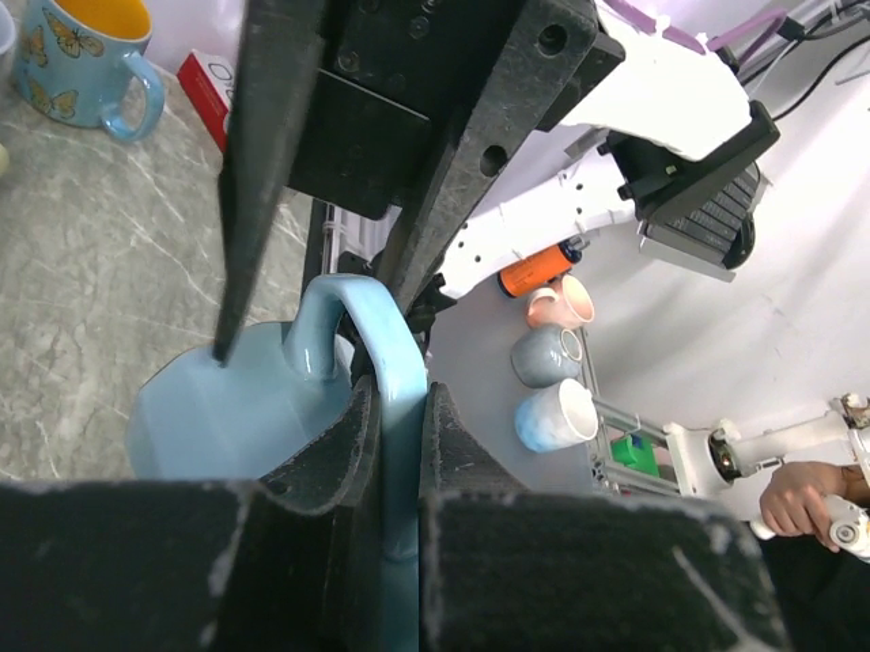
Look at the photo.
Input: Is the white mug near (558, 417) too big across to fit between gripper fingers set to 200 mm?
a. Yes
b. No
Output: b. No
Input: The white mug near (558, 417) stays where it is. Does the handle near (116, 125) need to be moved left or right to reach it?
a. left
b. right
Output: b. right
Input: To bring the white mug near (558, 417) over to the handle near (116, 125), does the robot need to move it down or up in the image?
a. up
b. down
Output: a. up
